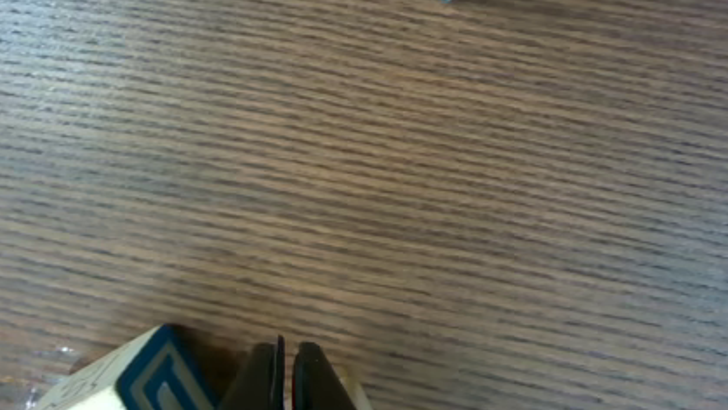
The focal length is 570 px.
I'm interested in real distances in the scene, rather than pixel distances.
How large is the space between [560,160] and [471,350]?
0.142 ft

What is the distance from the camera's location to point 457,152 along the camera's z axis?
0.386ft

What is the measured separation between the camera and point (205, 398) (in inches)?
4.74

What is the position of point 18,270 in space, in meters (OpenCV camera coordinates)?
(-0.078, 0.015, 0.119)

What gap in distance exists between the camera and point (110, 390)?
0.093 m

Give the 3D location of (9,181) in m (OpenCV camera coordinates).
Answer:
(-0.079, -0.005, 0.116)

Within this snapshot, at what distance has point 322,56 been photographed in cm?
11.3

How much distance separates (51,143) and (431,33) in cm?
8.4

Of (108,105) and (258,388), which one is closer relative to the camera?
(258,388)

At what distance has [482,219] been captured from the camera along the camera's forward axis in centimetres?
12.0

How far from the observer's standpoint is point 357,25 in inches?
4.42

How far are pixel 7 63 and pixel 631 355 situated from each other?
14.6 centimetres

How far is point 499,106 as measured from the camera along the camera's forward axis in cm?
11.6

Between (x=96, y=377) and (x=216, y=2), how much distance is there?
0.255 ft

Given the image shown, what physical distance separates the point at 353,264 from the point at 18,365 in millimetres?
81

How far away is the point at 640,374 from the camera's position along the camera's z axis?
0.417 feet

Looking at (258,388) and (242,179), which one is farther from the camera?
(242,179)

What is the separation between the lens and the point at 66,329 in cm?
12.2

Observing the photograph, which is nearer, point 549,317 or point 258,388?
point 258,388

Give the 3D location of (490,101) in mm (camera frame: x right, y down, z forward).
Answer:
(25, -21, 116)

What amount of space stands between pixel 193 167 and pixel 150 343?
0.037 meters
